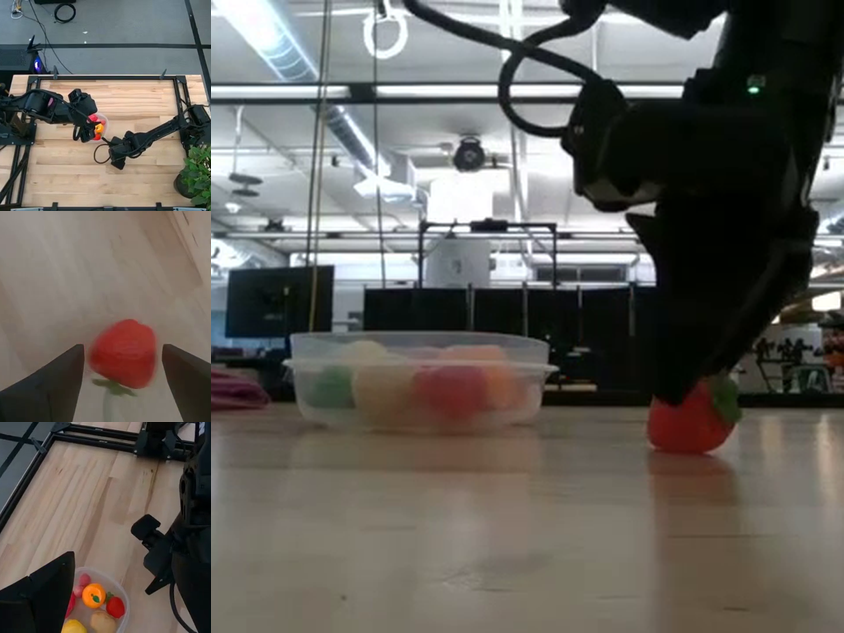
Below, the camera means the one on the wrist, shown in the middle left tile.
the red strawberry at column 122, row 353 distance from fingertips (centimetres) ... 0.4
